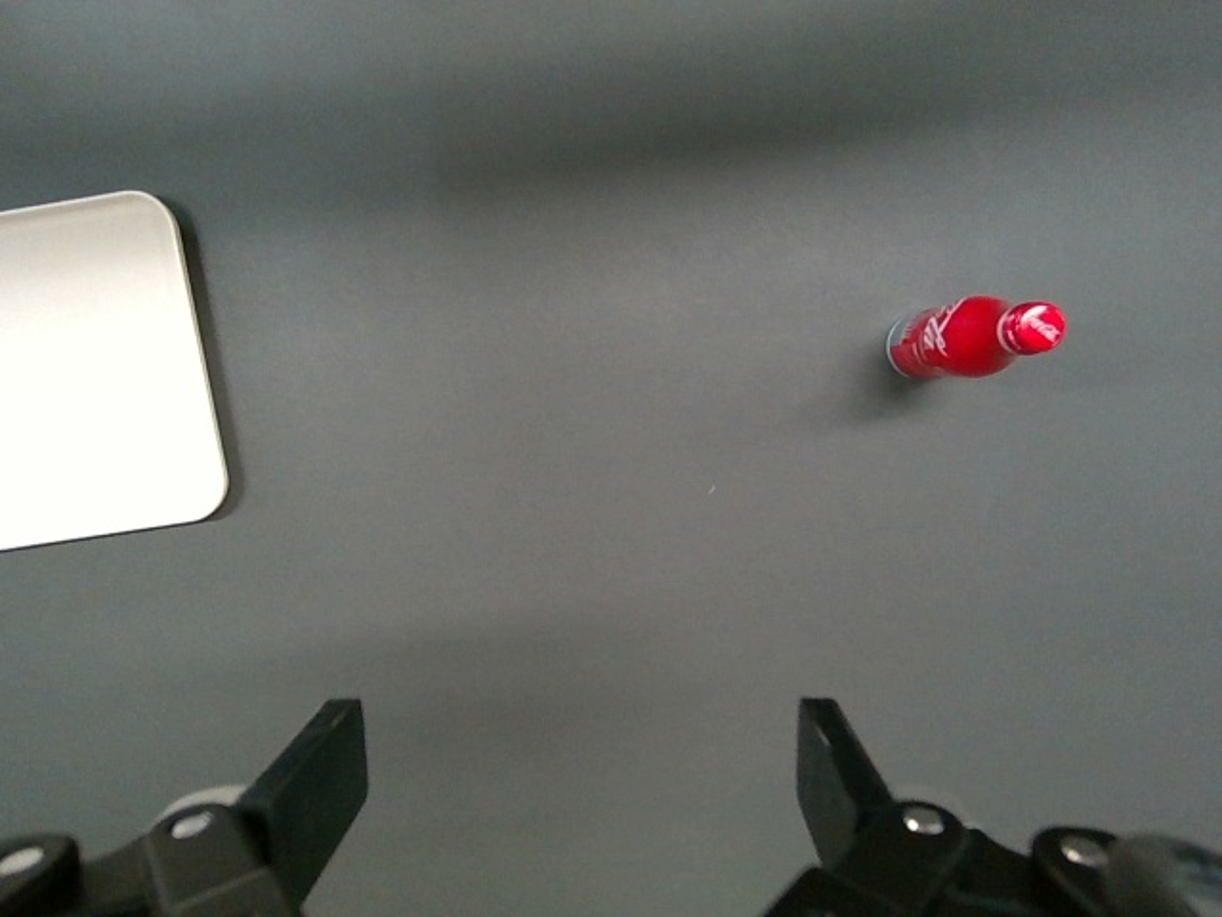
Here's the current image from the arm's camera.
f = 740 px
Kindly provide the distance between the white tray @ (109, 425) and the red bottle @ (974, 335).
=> 65.0cm
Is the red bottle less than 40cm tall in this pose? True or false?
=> True
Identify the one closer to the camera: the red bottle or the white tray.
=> The red bottle
